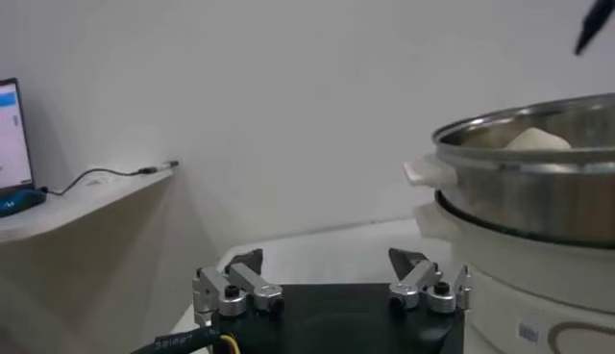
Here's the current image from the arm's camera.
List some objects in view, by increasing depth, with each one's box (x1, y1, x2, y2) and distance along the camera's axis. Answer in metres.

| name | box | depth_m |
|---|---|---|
| metal steamer pot | [405, 93, 615, 248] | 0.218 |
| white electric cooker | [405, 94, 615, 354] | 0.240 |
| blue computer mouse | [0, 190, 46, 217] | 0.501 |
| laptop | [0, 78, 35, 196] | 0.673 |

